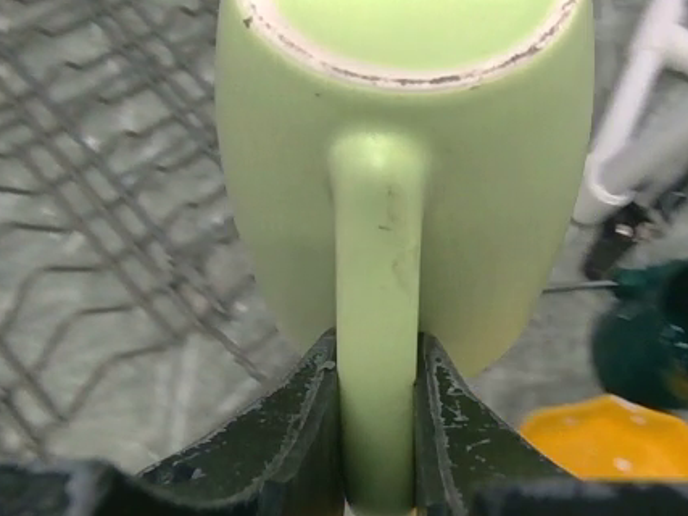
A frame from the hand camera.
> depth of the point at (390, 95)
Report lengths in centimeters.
Estimated at 10.0 centimeters.
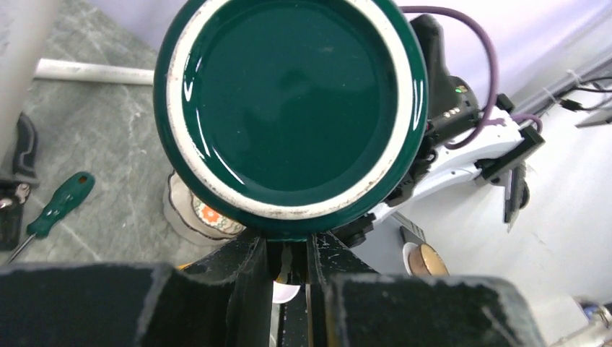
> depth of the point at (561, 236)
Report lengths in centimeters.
Estimated at 119.6 centimeters.
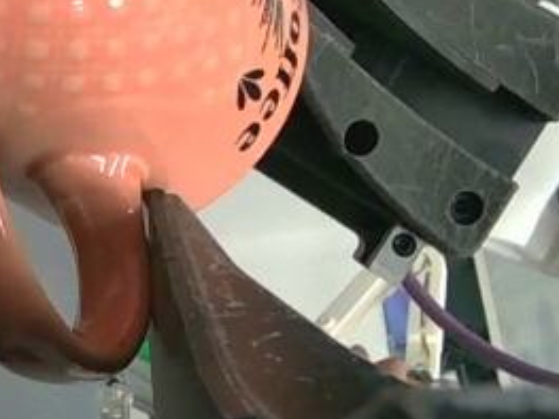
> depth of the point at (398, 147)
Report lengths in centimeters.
Estimated at 21.1 centimeters.
